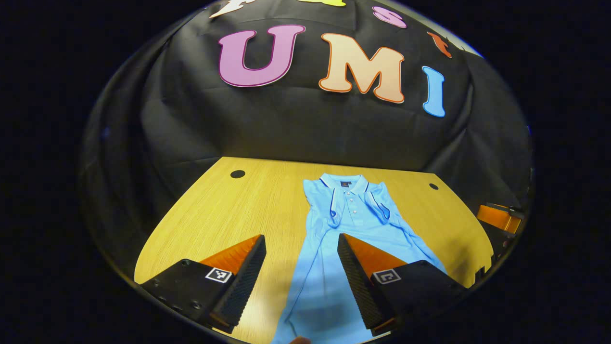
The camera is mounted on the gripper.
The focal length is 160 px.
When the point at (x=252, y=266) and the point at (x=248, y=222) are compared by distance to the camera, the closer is the point at (x=252, y=266).
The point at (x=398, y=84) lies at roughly 0.394 metres from the camera.
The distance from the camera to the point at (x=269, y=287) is 0.189 metres.
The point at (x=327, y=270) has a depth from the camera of 0.229 metres.
